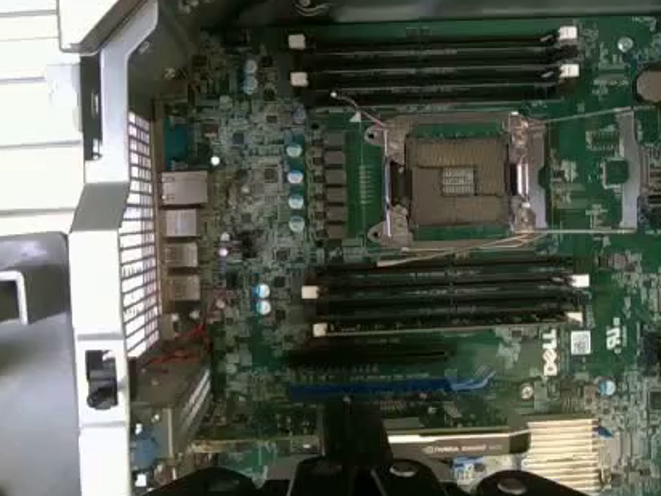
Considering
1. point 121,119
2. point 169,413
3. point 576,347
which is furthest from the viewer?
point 576,347

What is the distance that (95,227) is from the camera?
20.5 cm

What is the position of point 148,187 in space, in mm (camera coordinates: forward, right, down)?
(284, -83, -28)

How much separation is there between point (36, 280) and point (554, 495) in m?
0.313

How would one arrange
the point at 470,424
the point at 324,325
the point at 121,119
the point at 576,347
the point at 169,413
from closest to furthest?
the point at 121,119 < the point at 169,413 < the point at 470,424 < the point at 324,325 < the point at 576,347

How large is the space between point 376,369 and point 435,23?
0.200 meters

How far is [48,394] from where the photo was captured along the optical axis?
0.370m

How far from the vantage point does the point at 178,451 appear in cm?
26.2

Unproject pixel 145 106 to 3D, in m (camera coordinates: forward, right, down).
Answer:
(0.263, -0.079, -0.060)

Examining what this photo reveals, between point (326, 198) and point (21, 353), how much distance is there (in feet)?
0.667

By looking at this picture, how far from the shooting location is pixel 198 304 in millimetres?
349

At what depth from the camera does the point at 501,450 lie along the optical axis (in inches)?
11.76

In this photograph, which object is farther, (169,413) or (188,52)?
(188,52)

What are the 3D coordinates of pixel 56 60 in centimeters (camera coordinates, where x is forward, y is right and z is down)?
(36.3, -16.2, -11.1)

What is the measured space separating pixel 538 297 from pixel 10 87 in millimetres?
328

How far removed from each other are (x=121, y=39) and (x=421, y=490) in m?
0.184

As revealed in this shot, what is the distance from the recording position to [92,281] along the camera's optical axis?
0.205m

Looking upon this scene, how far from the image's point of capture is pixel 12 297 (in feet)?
1.140

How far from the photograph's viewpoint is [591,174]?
36.6cm

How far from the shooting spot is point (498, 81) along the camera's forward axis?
0.357 m

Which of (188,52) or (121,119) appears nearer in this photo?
(121,119)

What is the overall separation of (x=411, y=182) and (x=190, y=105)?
133 millimetres

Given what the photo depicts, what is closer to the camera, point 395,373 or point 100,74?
point 100,74
